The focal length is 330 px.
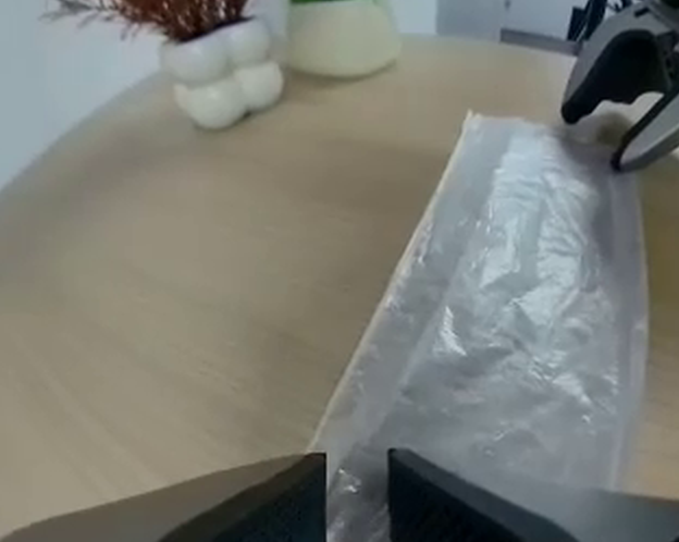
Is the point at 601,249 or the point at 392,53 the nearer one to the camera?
the point at 601,249

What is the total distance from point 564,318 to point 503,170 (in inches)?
4.51

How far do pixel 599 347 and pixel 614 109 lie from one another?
0.916ft

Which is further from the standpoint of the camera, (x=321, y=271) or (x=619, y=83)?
(x=619, y=83)

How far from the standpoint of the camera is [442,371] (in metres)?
0.127

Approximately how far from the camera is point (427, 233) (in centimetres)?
17.5

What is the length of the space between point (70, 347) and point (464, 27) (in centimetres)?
153.9

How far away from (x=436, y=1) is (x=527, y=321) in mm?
1321

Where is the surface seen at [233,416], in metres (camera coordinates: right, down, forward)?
(-0.044, 0.060, 0.125)

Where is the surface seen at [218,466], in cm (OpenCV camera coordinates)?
(-4.8, 7.6, 11.3)

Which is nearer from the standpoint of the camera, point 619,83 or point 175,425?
point 175,425

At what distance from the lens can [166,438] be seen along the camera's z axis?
0.399 ft

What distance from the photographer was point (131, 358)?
0.148 meters

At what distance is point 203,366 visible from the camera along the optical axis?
0.141 meters

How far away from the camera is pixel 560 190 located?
18.7cm

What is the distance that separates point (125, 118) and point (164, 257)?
0.295m

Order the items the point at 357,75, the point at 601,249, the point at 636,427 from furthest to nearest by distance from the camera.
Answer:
the point at 357,75
the point at 601,249
the point at 636,427

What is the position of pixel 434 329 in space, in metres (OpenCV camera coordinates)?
(0.042, 0.026, 0.140)

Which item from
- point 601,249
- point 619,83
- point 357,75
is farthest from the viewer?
point 357,75

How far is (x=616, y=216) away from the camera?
168mm

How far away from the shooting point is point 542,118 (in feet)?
0.802

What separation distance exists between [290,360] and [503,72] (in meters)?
0.374

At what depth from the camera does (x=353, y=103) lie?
28.5 cm
